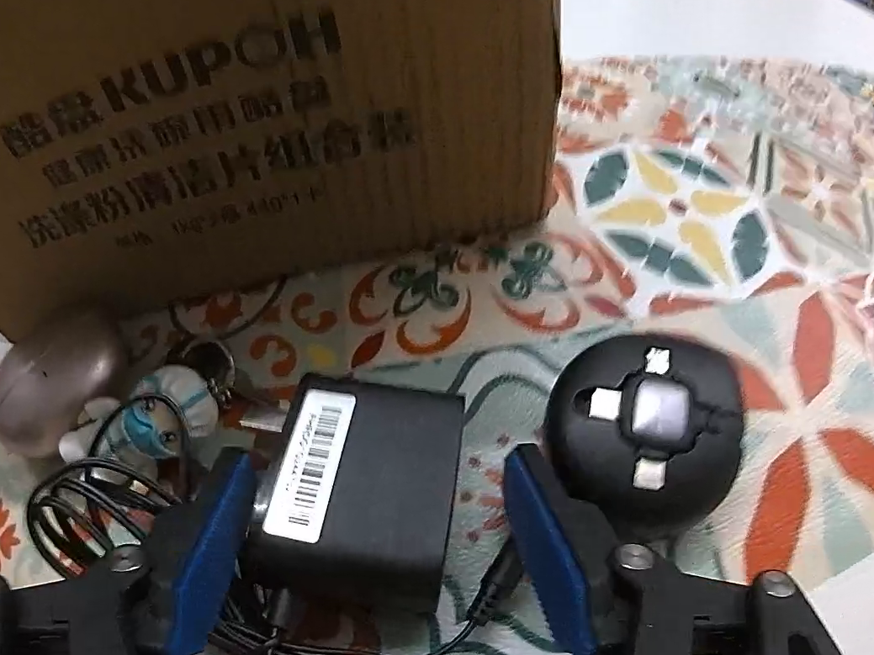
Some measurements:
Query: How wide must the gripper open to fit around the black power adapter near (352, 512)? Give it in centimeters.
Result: The real-world width of the black power adapter near (352, 512) is close to 4.0 centimeters.
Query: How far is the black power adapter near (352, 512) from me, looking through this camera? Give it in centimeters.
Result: The range from the camera to the black power adapter near (352, 512) is 10.1 centimeters.
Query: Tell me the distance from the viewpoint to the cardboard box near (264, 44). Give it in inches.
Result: The cardboard box near (264, 44) is at a depth of 4.5 inches.
